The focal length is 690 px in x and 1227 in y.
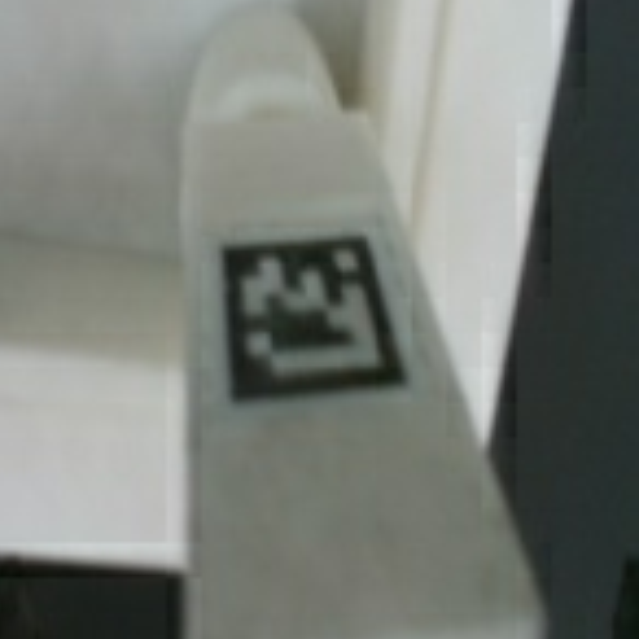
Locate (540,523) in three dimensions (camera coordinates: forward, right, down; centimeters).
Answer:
(19.3, 5.9, 3.1)

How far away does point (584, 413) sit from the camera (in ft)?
0.605

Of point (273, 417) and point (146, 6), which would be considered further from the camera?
point (146, 6)

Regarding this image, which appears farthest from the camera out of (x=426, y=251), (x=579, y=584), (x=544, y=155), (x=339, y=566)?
(x=579, y=584)

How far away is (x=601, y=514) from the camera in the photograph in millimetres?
195

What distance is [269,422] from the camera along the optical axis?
0.073m

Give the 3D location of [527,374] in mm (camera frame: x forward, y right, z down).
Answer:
(179, 52, 8)

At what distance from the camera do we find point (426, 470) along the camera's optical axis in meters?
0.070

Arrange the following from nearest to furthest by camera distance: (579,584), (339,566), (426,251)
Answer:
(339,566)
(426,251)
(579,584)

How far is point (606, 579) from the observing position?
0.662ft

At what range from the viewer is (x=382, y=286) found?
88 millimetres

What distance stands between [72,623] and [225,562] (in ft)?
0.443

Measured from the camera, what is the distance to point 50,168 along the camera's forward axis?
0.144 metres

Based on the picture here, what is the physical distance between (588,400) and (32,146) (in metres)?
0.140

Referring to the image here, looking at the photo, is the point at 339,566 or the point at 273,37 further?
the point at 273,37

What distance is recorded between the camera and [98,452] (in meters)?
0.135

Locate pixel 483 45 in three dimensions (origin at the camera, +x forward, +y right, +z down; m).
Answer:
(0.122, 0.029, -0.027)

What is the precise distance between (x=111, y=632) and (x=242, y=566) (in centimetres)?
13.4

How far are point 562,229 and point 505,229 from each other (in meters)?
0.042

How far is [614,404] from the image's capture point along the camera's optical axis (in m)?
0.185

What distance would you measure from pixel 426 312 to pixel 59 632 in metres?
0.134

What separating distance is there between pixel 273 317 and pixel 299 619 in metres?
0.028

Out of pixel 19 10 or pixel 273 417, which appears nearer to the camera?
pixel 273 417
